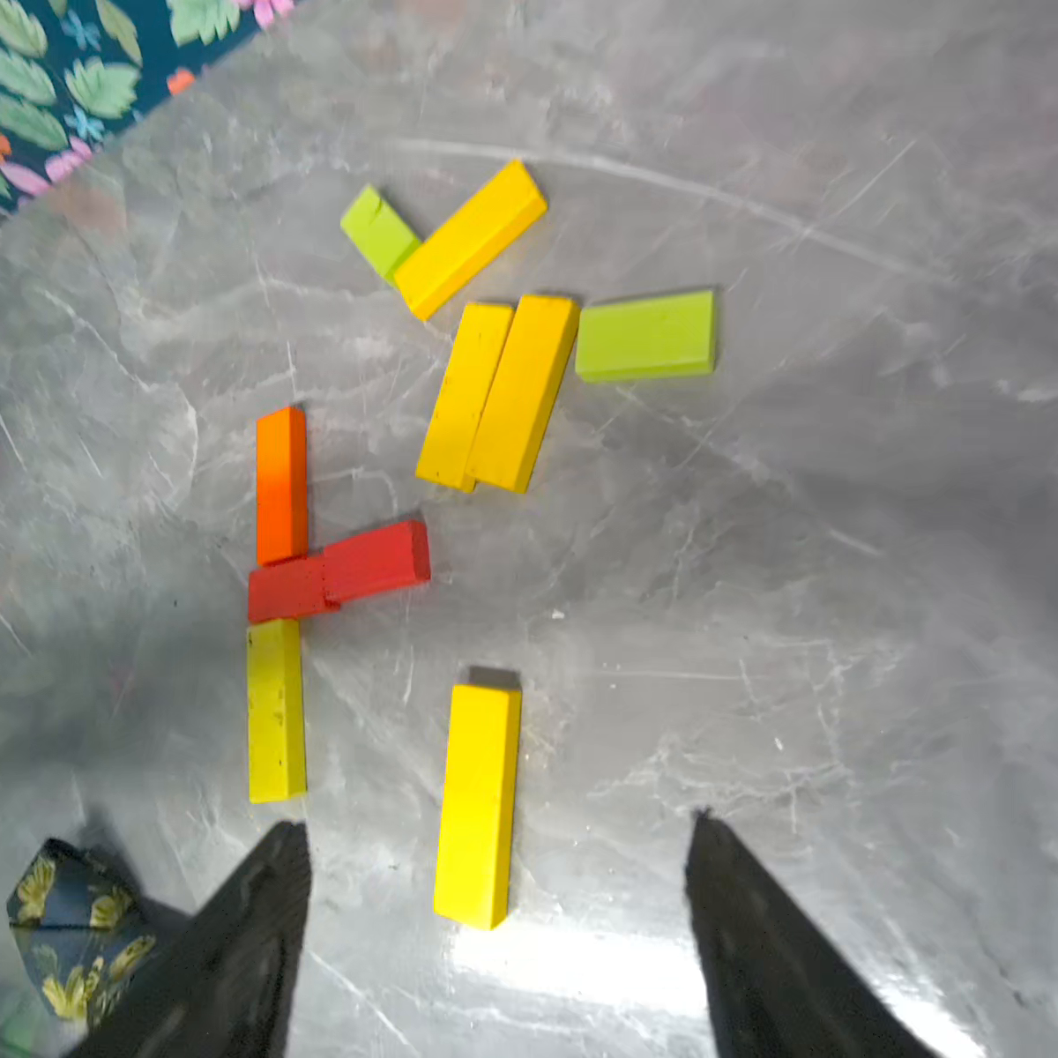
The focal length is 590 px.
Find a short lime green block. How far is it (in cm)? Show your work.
Pixel: (656, 336)
Edges: (578, 343), (714, 331)
Size in the image = √((714 − 578)² + (343 − 331)²) = 137 px
Physical size ≈ 5.8 cm
Distance from the camera = focal length × physical size / size in the image = 590 × 5.8 / 137 = 25.0 cm
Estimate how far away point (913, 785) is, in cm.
20.2
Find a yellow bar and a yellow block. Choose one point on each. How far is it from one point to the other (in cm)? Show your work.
Yellow bar: at (544, 321), depth ≈ 28.8 cm
Yellow block: at (473, 857), depth ≈ 25.9 cm
Gap in the image plane ≈ 23.0 cm
Depth gap = 28.8 − 25.9 = 2.9 cm
Distance = √(gap in the image plane² + depth gap²) = √(23.0² + 2.9²) = 23.2 cm
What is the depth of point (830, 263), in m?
0.243
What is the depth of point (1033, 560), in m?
0.197
